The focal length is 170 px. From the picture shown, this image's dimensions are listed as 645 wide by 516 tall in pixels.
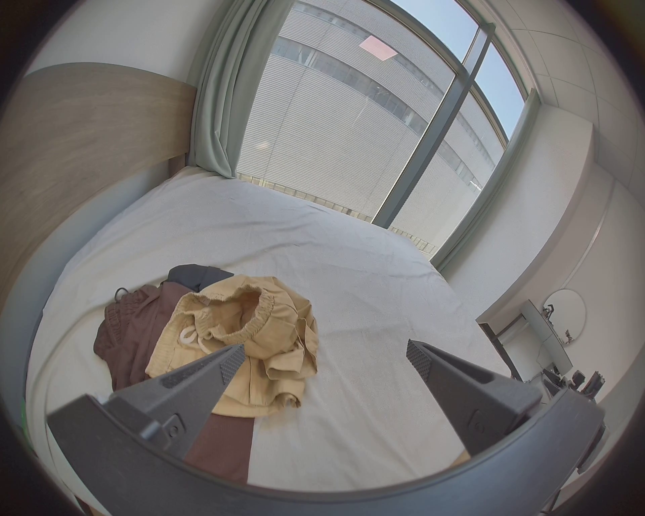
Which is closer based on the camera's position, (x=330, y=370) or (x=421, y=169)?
(x=330, y=370)

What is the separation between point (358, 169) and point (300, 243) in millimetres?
940

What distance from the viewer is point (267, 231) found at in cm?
66.8

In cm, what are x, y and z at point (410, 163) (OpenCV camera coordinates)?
(75.9, -82.4, 129.2)

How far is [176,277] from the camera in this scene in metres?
0.307

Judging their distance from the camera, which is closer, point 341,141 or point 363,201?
point 341,141

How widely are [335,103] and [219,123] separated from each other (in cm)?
75.3

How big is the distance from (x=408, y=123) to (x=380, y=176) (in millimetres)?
509

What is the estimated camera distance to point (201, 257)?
42.3 cm

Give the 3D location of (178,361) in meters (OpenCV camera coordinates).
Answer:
(-0.215, 0.154, 0.189)

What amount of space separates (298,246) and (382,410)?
0.597 m

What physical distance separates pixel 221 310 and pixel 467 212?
2.309 meters

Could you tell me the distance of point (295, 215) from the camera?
0.908 metres

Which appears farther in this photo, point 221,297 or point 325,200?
point 325,200

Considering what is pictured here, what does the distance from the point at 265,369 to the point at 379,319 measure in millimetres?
416

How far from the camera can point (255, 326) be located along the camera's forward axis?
0.244 metres

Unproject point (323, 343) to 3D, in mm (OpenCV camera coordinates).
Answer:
(3, 209, 405)

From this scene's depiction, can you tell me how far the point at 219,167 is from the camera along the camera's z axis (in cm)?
86.0

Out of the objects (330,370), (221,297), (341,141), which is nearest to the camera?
(221,297)

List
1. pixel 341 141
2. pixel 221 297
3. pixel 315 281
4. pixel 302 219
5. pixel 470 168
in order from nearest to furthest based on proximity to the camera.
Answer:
1. pixel 221 297
2. pixel 315 281
3. pixel 302 219
4. pixel 341 141
5. pixel 470 168

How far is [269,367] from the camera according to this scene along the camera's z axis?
25.4 cm

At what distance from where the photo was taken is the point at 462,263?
5.688 feet

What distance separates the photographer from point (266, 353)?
0.871 feet
